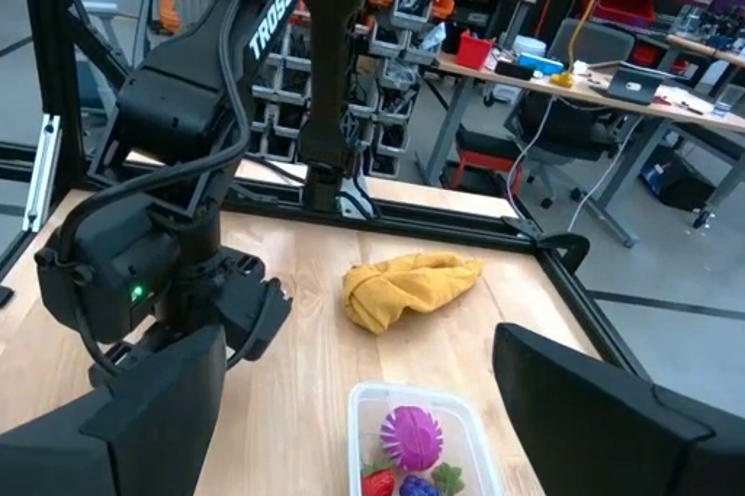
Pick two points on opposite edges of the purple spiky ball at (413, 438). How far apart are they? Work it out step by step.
Real span ≈ 5.1 cm
Edges: (382, 441), (442, 436)
Apparent span = √((442 - 382)² + (441 - 436)²) = 60 px
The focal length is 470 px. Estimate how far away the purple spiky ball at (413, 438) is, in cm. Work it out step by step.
Depth = focal length · real span / apparent span = 470 · 5.1 / 60 = 40.0 cm
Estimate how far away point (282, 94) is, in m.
2.081
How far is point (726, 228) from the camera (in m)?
3.195
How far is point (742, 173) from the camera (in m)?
2.913
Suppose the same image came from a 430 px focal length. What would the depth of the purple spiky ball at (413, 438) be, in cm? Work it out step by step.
Depth = focal length · real span / apparent span = 430 · 5.1 / 60 = 36.5 cm
